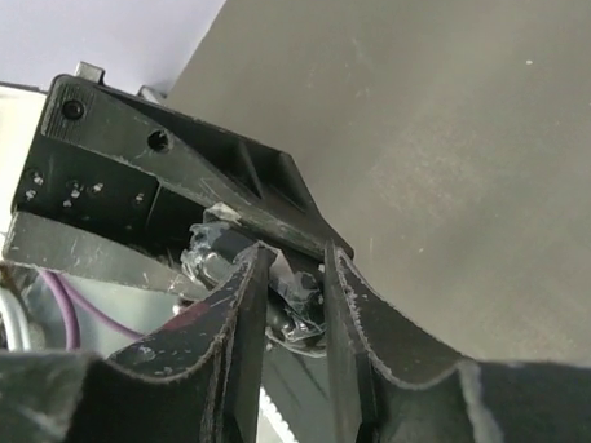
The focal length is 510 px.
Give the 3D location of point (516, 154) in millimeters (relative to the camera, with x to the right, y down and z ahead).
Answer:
(183, -56, 412)

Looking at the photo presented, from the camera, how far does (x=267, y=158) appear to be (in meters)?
0.23

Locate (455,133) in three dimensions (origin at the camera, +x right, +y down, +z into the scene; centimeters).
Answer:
(14.4, -7.9, 44.6)

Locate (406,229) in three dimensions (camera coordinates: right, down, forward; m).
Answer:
(0.102, 0.007, 0.463)

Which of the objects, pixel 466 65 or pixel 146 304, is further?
pixel 146 304

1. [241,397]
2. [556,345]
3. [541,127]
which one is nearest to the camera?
[241,397]

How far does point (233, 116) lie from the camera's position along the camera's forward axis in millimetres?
625

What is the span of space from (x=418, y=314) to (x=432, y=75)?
0.726 feet

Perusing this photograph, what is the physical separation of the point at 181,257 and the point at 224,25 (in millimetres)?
545

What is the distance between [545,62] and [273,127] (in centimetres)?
29.2

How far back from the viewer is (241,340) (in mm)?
92

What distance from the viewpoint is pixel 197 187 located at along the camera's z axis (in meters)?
0.18

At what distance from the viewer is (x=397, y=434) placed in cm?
5.2

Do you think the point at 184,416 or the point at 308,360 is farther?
the point at 308,360

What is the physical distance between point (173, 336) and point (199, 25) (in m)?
0.72

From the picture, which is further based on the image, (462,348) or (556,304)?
(462,348)

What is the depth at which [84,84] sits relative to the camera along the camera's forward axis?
181mm

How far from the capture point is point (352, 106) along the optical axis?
51.8 cm

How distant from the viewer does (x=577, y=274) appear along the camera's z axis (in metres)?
0.37

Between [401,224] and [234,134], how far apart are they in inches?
11.12

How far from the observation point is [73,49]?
0.66 metres

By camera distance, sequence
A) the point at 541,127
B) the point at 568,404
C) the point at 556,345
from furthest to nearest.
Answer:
the point at 541,127, the point at 556,345, the point at 568,404

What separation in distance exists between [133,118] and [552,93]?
351 mm
